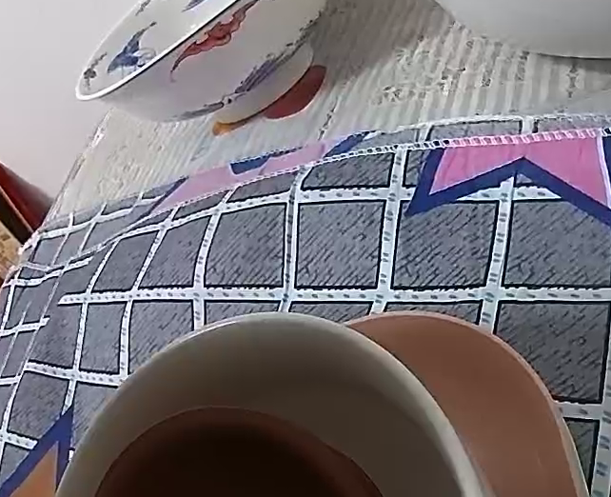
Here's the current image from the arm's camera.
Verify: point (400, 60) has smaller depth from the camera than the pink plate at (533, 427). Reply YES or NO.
NO
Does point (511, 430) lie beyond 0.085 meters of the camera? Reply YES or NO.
YES
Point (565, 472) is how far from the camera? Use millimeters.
104 millimeters
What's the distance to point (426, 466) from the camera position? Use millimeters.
107 millimeters
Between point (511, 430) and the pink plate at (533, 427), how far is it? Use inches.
0.2 inches
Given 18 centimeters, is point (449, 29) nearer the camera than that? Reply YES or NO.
NO
